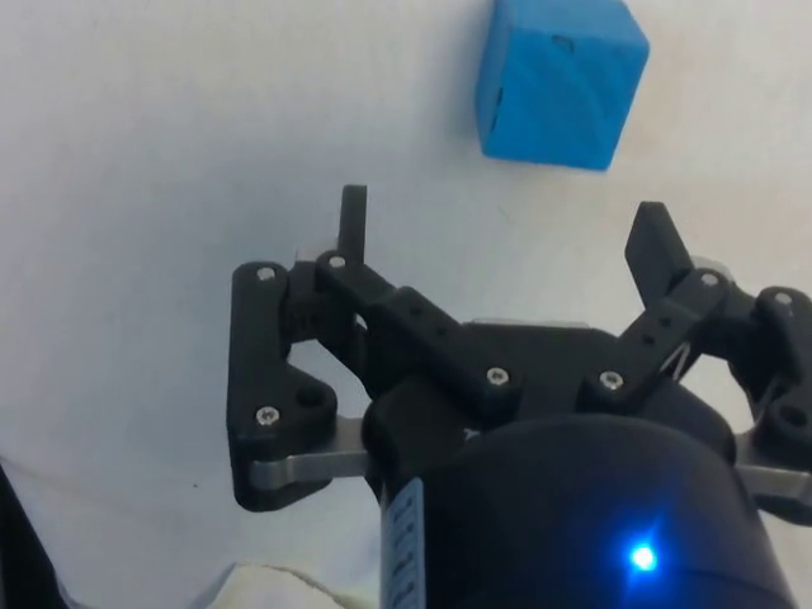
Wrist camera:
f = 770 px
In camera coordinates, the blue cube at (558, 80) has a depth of 10.8 inches.
